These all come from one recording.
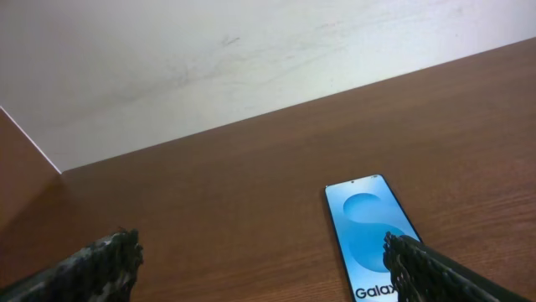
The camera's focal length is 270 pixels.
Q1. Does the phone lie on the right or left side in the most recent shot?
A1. right

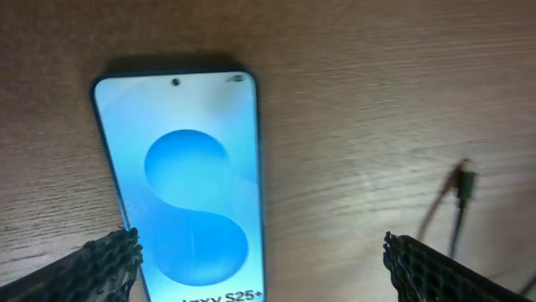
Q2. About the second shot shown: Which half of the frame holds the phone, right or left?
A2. left

